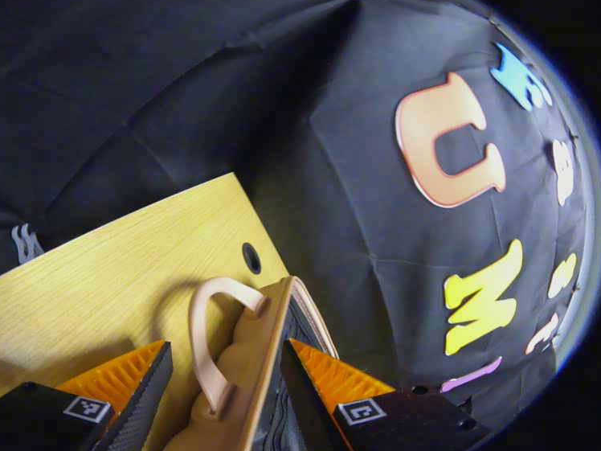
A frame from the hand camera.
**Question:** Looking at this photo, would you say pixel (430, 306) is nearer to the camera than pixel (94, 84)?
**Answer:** No.

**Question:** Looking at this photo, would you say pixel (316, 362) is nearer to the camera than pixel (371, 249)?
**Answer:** Yes.

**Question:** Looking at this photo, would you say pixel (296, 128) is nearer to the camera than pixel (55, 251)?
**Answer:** No.

